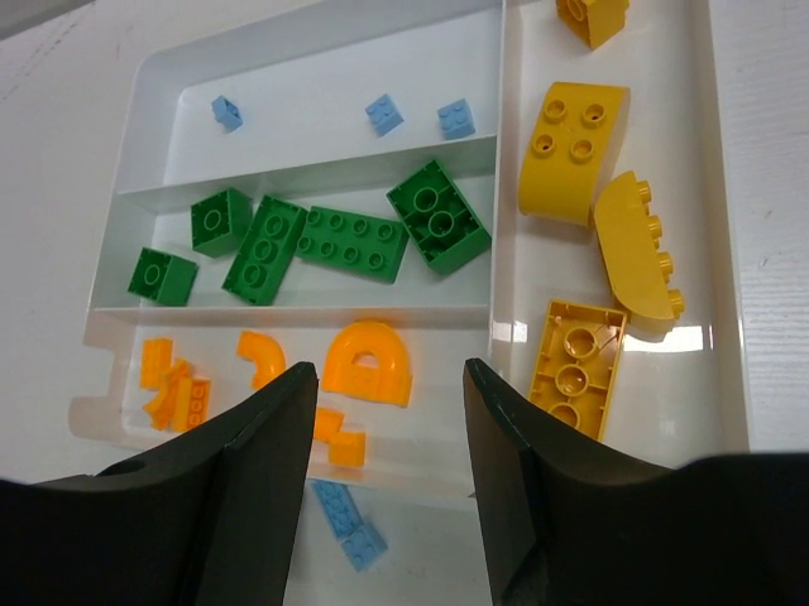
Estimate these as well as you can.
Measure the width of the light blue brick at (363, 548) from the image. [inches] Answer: 0.8 in.
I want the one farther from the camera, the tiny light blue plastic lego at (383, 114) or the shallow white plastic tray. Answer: The shallow white plastic tray.
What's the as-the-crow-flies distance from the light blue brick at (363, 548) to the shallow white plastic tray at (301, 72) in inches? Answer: 11.5 in.
